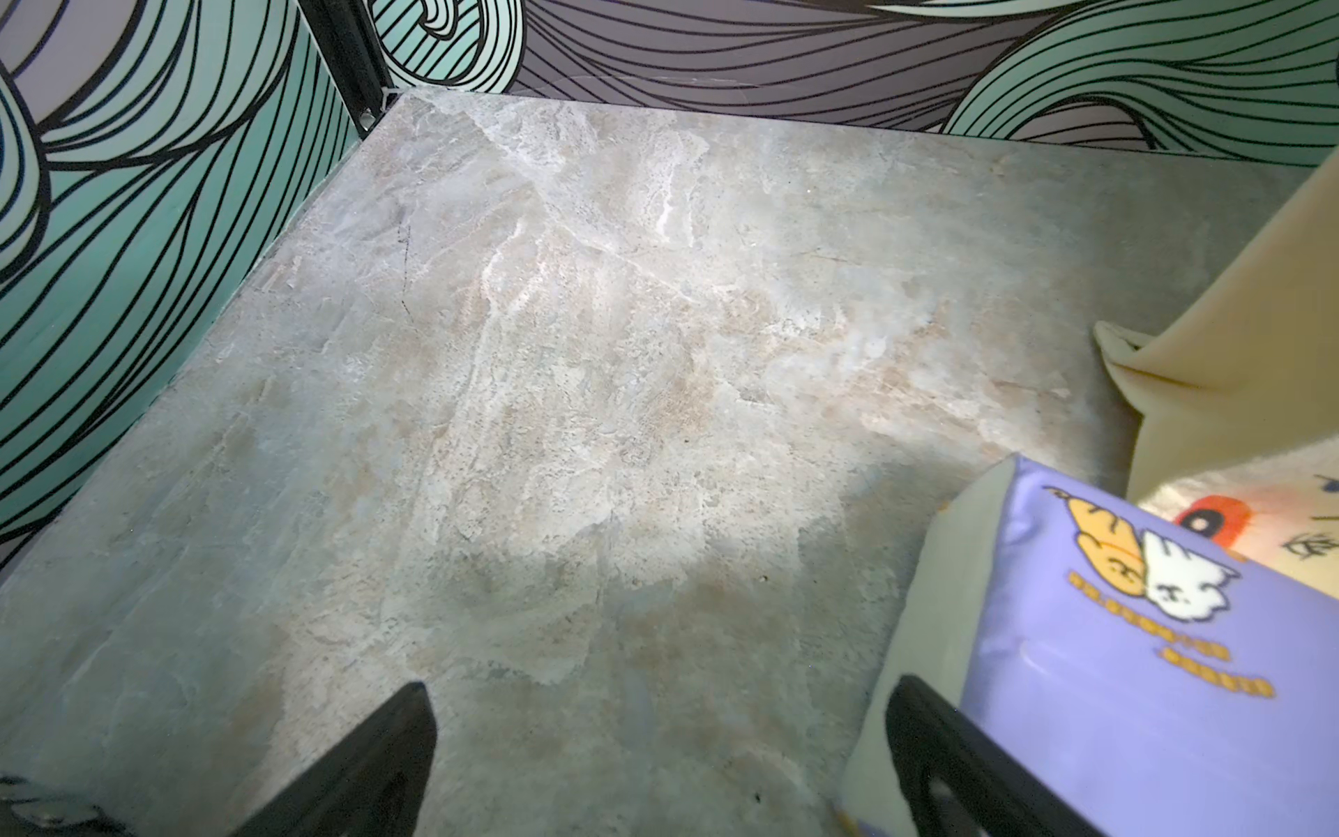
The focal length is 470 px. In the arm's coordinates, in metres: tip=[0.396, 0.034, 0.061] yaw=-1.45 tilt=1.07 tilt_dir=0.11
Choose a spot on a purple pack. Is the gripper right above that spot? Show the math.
Purple pack: pixel (1131, 673)
Where the gripper would land: (658, 718)
Offset right in the image ≈ 0.098 m
Offset up in the image ≈ 0.003 m
Image right, in the arm's axes = (cos(yaw), sin(yaw)) = (cos(-1.45), sin(-1.45)) = (0.121, -0.993)
Image up, in the arm's axes = (-sin(yaw), cos(yaw)) = (0.993, 0.121)
Move = offset right · image right + offset up · image up = 0.098 · (0.121, -0.993) + 0.003 · (0.993, 0.121) = (0.015, -0.097) m
Target = tip + move = (0.396, 0.034) + (0.015, -0.097) = (0.411, -0.063) m
Length of the move = √(0.015² + (-0.097)²) = 0.098 m
Lined up (within 0.02 m)? 0.098 ≥ 0.02, so no
